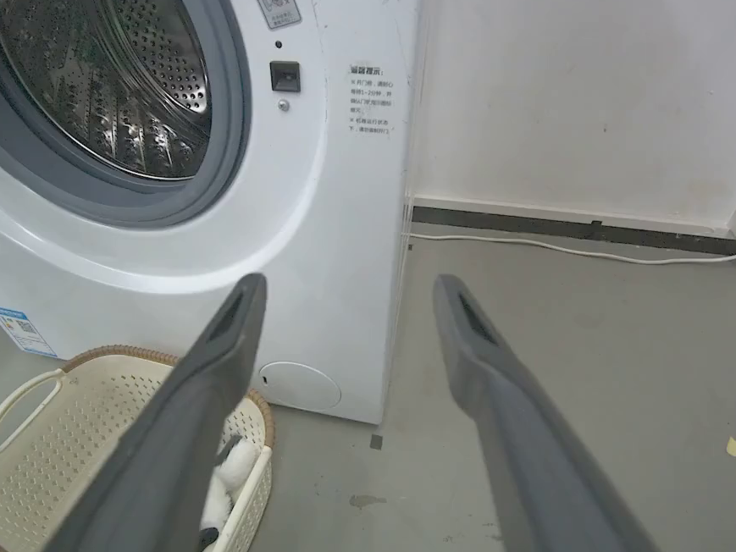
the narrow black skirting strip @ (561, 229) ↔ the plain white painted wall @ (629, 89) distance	29 cm
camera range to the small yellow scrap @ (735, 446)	60 cm
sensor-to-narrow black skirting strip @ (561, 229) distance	92 cm
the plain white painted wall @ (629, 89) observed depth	73 cm
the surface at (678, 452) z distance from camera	59 cm
